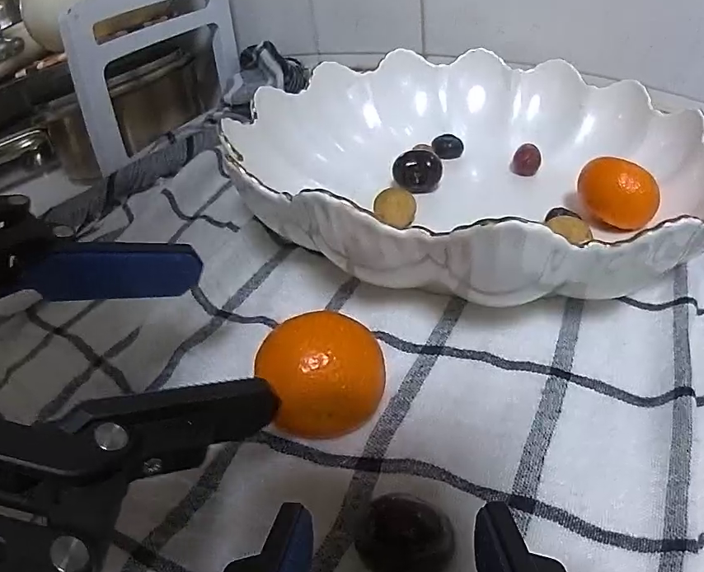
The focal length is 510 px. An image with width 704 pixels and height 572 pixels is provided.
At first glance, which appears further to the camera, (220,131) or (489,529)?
(220,131)

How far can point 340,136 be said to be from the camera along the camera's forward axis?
1.092ft

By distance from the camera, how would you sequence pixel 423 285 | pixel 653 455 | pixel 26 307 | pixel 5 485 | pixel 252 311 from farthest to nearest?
pixel 26 307 → pixel 252 311 → pixel 423 285 → pixel 653 455 → pixel 5 485

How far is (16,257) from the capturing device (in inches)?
4.97

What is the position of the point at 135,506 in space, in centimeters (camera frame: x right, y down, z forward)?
(-8.0, 7.5, 15.8)

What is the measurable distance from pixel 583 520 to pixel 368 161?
25.4cm

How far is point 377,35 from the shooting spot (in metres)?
0.419

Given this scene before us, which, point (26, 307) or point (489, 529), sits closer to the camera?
point (489, 529)

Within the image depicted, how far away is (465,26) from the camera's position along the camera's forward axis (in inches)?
14.89

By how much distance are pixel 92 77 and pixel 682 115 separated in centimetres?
40.5

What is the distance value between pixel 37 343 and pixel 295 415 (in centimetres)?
18.0

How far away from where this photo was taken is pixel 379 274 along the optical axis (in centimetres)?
20.1

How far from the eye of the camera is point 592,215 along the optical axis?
0.861 ft

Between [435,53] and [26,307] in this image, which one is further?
[435,53]

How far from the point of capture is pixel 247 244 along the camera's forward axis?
284mm

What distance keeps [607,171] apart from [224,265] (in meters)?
0.209

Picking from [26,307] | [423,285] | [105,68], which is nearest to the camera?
[423,285]

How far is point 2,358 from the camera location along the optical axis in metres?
0.239

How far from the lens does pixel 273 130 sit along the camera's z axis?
29.5 cm

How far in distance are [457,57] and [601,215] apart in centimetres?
22.3

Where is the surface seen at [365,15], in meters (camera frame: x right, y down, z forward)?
(0.007, -0.246, 0.411)

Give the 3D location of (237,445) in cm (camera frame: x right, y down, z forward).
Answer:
(-4.3, 5.7, 17.6)

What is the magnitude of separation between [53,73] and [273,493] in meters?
0.385
